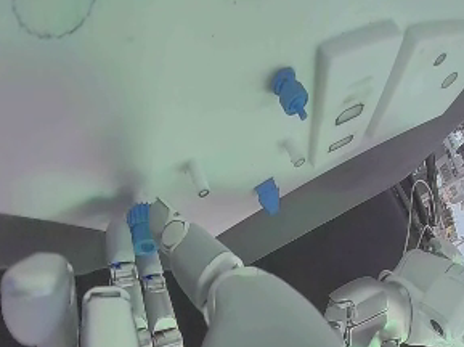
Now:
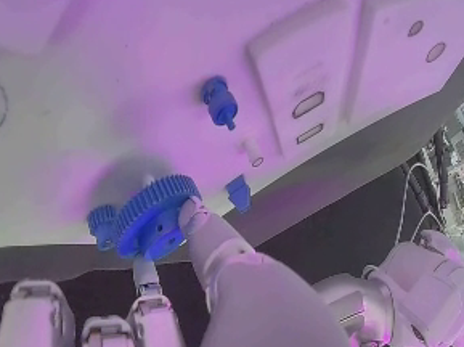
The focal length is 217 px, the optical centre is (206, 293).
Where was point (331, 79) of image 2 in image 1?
[373, 94]
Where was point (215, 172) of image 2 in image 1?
[253, 171]
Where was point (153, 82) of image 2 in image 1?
[238, 54]
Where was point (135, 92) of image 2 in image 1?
[220, 58]
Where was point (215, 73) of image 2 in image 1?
[289, 64]
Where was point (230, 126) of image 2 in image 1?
[301, 114]
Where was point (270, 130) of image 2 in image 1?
[309, 135]
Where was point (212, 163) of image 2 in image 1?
[253, 160]
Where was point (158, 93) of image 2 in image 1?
[237, 68]
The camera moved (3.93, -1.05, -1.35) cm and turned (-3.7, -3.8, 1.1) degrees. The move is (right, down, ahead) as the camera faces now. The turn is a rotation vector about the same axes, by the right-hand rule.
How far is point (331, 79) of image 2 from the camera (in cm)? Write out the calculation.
In image 1: (373, 94)
Lens distortion: too large to triangulate
Depth by eye ≈ 9.7 cm
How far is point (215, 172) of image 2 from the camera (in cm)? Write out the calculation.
In image 1: (253, 171)
Lens distortion: too large to triangulate
Depth by eye ≈ 17.4 cm
